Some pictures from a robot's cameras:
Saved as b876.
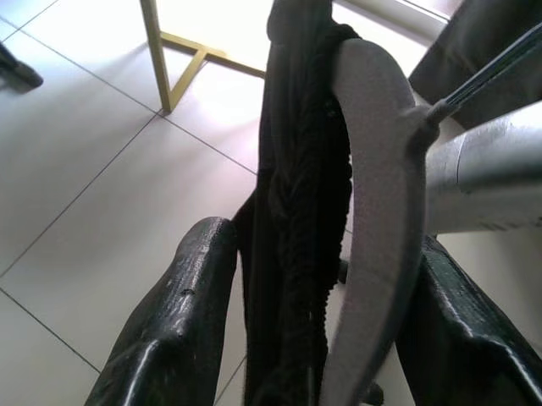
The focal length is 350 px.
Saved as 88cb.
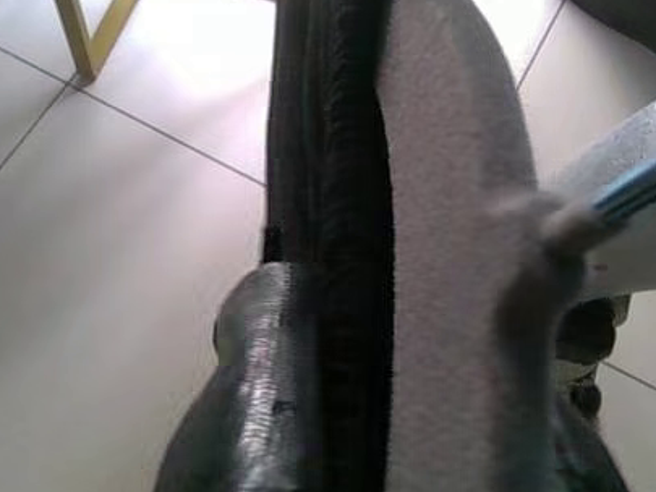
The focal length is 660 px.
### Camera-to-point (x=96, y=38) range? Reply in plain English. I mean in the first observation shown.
40.3 in from the camera.

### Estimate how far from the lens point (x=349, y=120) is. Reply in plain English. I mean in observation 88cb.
Somewhere near 3.5 in.

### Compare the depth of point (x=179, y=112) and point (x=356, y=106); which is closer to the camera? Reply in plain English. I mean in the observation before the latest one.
Point (x=356, y=106) is closer.

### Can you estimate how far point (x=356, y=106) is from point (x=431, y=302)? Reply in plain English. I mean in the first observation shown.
It's about 1.7 in.

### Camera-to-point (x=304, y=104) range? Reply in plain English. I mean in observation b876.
Looks like 3.7 in.

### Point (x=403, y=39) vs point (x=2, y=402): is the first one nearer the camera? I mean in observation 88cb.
Yes

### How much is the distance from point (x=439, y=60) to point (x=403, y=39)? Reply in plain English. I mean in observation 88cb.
About 0.4 in.

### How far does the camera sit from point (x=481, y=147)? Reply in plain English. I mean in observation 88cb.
2.5 in.

